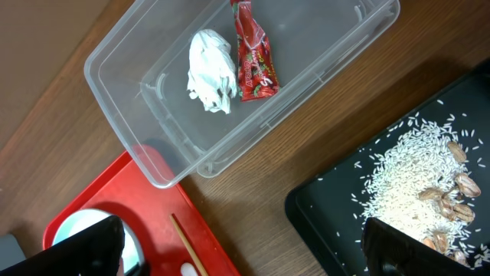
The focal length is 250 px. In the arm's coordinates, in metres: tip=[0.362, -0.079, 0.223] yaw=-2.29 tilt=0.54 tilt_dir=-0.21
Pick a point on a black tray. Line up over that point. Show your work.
Black tray: at (320, 206)
Spot straight below the gripper: (294, 170)
Offset right in the picture ≈ 0.031 m
Offset up in the picture ≈ -0.043 m
Picture right, in the arm's axes = (cos(yaw), sin(yaw)) = (cos(-2.29), sin(-2.29)) = (-0.659, -0.752)
Picture up, in the arm's axes = (-sin(yaw), cos(yaw)) = (0.752, -0.659)
Move = offset right × picture right + offset up × picture up = 0.031 × (-0.659, -0.752) + (-0.043) × (0.752, -0.659) = (-0.053, 0.005) m
Target = tip + move = (0.362, -0.079) + (-0.053, 0.005) = (0.309, -0.074) m
Distance to move = √((-0.053)² + 0.005²) = 0.053 m
Lined up to begin with (within 0.02 m)? 0.053 ≥ 0.02, so no
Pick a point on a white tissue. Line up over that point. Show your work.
White tissue: at (211, 70)
Spot straight below the gripper: (294, 170)
Offset right in the picture ≈ -0.101 m
Offset up in the picture ≈ 0.128 m
Picture right, in the arm's axes = (cos(yaw), sin(yaw)) = (cos(-2.29), sin(-2.29)) = (-0.659, -0.752)
Picture up, in the arm's axes = (-sin(yaw), cos(yaw)) = (0.752, -0.659)
Move = offset right × picture right + offset up × picture up = -0.101 × (-0.659, -0.752) + 0.128 × (0.752, -0.659) = (0.163, -0.008) m
Target = tip + move = (0.362, -0.079) + (0.163, -0.008) = (0.525, -0.087) m
Distance to move = √(0.163² + (-0.008)²) = 0.163 m
Lined up to begin with (within 0.02 m)? 0.163 ≥ 0.02, so no
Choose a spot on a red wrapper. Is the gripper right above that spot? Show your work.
Red wrapper: at (257, 77)
Spot straight below the gripper: (294, 170)
Offset right in the picture ≈ -0.041 m
Offset up in the picture ≈ 0.114 m
Picture right, in the arm's axes = (cos(yaw), sin(yaw)) = (cos(-2.29), sin(-2.29)) = (-0.659, -0.752)
Picture up, in the arm's axes = (-sin(yaw), cos(yaw)) = (0.752, -0.659)
Move = offset right × picture right + offset up × picture up = -0.041 × (-0.659, -0.752) + 0.114 × (0.752, -0.659) = (0.113, -0.044) m
Target = tip + move = (0.362, -0.079) + (0.113, -0.044) = (0.475, -0.123) m
Distance to move = √(0.113² + (-0.044)²) = 0.121 m
Lined up (within 0.02 m)? 0.121 ≥ 0.02, so no
